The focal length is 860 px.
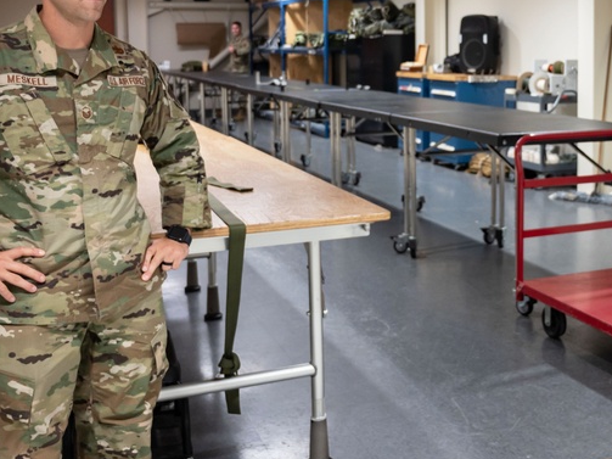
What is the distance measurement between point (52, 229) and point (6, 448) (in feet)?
1.62

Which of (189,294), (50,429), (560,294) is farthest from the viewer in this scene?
(189,294)

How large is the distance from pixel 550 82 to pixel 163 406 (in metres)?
5.81

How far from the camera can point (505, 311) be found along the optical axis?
4.35 metres

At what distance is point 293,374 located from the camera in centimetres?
279

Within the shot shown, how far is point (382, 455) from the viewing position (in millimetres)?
2896

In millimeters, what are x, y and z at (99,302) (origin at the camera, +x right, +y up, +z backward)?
(-462, -162, -2055)

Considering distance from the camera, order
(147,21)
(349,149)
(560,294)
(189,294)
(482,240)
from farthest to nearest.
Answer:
(147,21)
(349,149)
(482,240)
(189,294)
(560,294)

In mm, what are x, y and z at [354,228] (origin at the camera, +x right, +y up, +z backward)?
(148, 4, -2605)

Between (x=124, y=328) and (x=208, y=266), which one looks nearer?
(x=124, y=328)

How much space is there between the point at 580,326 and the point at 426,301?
2.76 feet

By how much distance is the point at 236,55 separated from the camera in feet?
53.8

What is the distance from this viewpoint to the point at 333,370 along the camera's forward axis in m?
3.72

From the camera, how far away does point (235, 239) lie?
242 centimetres

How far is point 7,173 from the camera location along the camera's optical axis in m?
1.99

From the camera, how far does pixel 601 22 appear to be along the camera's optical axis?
7.22 metres

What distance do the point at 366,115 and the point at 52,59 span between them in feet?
13.5

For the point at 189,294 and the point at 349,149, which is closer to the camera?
the point at 189,294

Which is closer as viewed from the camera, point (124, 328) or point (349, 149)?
point (124, 328)

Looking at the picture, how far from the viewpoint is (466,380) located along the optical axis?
138 inches

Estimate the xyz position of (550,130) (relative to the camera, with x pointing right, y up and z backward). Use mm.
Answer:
(1263, 507, -4339)

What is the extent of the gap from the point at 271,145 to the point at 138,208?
8978 millimetres

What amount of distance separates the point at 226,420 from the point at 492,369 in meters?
1.11
